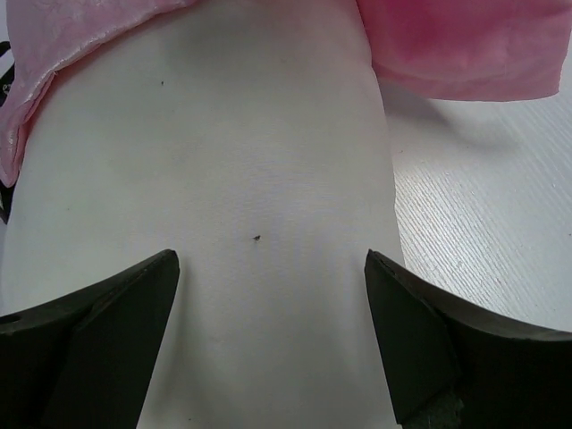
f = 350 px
### More than 0.72 meters between the camera and pixel x=469, y=179?
[A] Yes [B] No
[B] No

### Report the depth value at pixel x=541, y=221.
[A] 2.219 meters [B] 1.128 meters [C] 0.574 meters [D] 0.292 meters
[D] 0.292 meters

### In terms of distance to the camera, which is greater: pixel x=504, y=61 or pixel x=248, y=113?
[A] pixel x=248, y=113 [B] pixel x=504, y=61
[B] pixel x=504, y=61

### How far off is pixel x=157, y=311 from whoever took this picture?
[A] 0.126 meters [B] 0.032 meters [C] 0.064 meters
[A] 0.126 meters

### From where this photo was taken, how far away is pixel x=449, y=161?
[A] 0.215 meters [B] 0.320 meters
[B] 0.320 meters

